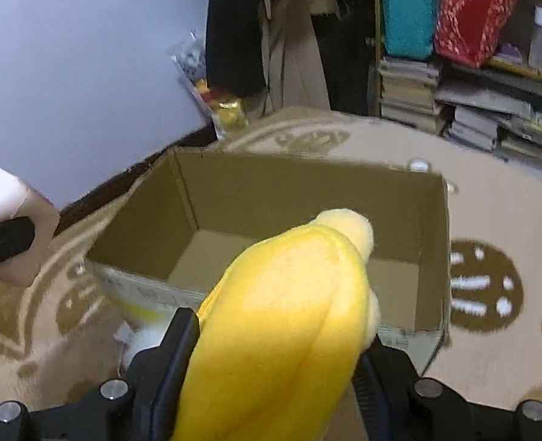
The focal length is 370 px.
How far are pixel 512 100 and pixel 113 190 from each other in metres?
1.354

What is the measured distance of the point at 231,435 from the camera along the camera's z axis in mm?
73

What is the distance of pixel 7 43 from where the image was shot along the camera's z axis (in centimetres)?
77.7

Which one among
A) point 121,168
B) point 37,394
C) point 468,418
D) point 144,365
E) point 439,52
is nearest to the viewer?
point 468,418

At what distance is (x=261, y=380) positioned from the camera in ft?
0.255

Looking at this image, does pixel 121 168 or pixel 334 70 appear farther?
pixel 121 168

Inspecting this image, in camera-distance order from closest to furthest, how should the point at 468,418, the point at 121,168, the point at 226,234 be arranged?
the point at 468,418 < the point at 226,234 < the point at 121,168

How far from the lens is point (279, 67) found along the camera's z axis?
114.5 centimetres

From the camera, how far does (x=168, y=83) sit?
4.024ft

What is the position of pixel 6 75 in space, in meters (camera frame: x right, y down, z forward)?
(-0.764, -0.419, 0.820)

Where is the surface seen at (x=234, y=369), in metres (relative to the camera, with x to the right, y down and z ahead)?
(-0.008, 0.033, 0.079)

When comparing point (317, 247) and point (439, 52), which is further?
point (439, 52)

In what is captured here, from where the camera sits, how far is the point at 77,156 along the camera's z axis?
1.099 m

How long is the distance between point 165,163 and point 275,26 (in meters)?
0.899

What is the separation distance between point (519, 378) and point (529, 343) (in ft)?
0.123

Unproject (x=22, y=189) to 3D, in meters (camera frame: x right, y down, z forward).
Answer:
(-0.126, -0.016, 0.158)

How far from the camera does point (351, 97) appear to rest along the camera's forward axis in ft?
3.957

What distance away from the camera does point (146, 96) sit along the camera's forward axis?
1191 mm

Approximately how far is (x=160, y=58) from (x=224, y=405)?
129.2 cm

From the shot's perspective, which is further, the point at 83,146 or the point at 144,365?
the point at 83,146

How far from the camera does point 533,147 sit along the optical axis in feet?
3.024

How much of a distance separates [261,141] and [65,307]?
1.274 feet
